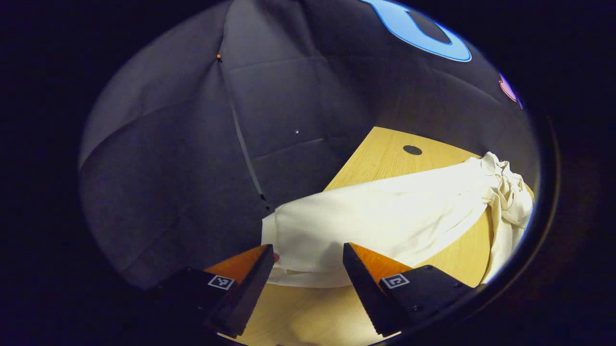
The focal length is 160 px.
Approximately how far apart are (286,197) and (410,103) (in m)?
0.619

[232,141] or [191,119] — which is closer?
[191,119]

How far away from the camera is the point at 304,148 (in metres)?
0.550

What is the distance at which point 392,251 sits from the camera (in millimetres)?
148

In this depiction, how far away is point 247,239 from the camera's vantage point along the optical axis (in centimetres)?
59.5

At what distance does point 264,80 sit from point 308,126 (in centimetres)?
23.4

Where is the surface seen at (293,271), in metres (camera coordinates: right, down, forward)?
(-0.017, 0.126, 0.148)

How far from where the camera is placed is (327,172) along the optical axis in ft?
2.148

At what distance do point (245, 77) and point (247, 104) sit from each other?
0.331 ft

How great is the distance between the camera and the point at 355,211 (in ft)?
0.663

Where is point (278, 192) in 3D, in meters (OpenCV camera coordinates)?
(-0.119, 0.074, 0.624)

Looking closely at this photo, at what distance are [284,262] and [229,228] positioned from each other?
468 mm

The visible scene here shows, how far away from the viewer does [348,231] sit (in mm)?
179

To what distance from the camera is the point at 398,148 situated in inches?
13.94

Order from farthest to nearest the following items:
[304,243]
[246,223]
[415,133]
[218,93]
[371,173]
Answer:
[246,223] → [415,133] → [218,93] → [371,173] → [304,243]

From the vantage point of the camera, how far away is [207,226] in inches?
17.61

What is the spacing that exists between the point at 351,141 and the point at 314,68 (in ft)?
1.073

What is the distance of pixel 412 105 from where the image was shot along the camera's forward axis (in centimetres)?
33.4

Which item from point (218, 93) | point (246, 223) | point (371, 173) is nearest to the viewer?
point (371, 173)

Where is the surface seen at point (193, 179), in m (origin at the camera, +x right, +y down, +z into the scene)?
(-0.354, 0.008, 0.380)

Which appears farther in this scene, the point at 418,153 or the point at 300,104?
the point at 300,104

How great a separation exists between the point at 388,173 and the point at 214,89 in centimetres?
52.6
